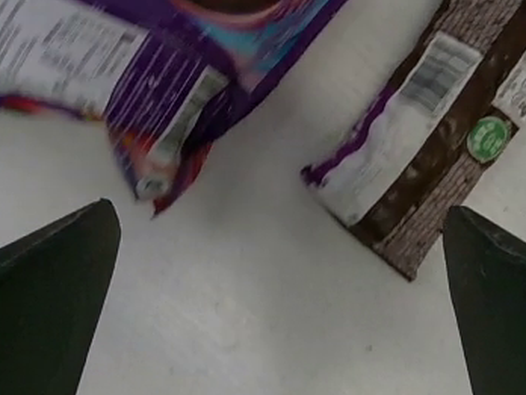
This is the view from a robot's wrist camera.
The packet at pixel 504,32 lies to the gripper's right.
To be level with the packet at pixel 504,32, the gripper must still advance 91 millimeters.
